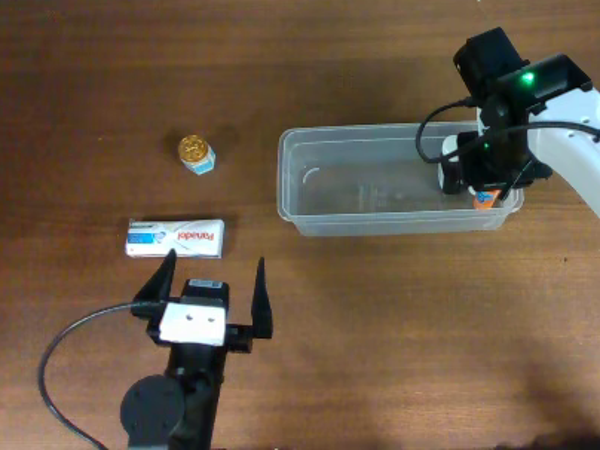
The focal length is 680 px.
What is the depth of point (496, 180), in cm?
76.3
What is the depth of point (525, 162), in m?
0.723
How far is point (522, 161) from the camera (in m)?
0.724
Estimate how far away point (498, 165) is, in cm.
73.7
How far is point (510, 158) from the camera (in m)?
0.707
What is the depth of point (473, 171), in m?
0.765
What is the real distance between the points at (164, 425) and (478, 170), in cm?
41.0
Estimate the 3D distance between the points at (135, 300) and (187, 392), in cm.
13.6
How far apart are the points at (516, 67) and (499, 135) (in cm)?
8.3
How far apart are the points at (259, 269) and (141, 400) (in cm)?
19.5
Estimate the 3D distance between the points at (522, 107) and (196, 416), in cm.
40.9
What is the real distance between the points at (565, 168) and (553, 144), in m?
0.023
